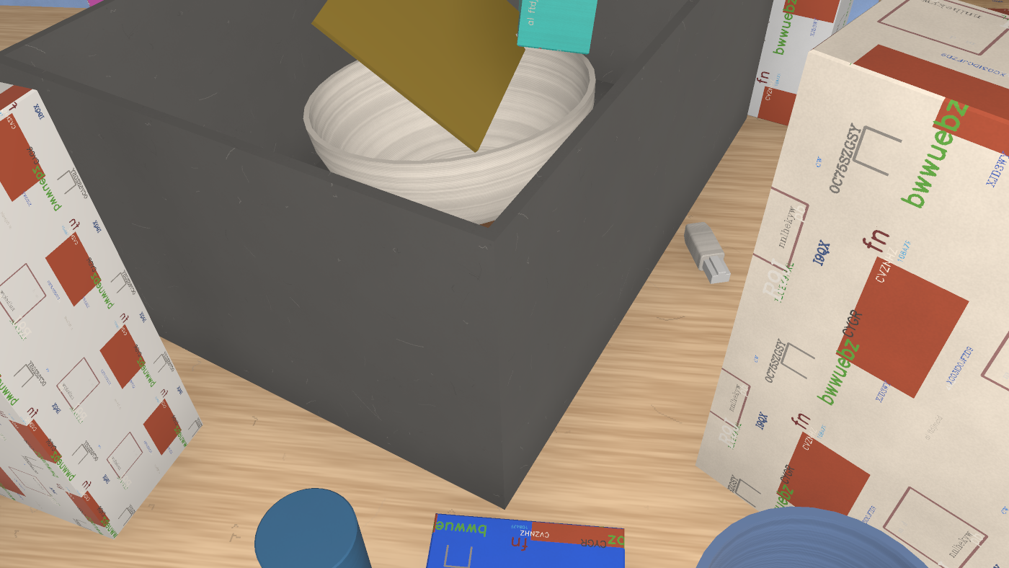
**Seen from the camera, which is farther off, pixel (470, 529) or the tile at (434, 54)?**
the tile at (434, 54)

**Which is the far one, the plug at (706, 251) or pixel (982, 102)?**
the plug at (706, 251)

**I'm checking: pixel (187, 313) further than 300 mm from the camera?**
yes

